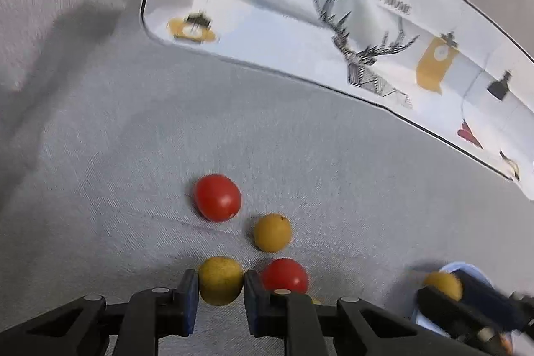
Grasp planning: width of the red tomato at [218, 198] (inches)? 1.2 in
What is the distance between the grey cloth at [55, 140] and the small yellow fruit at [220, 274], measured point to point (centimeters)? 15.5 cm
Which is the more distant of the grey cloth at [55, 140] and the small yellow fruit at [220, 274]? The grey cloth
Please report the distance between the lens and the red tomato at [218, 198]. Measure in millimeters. 209 mm
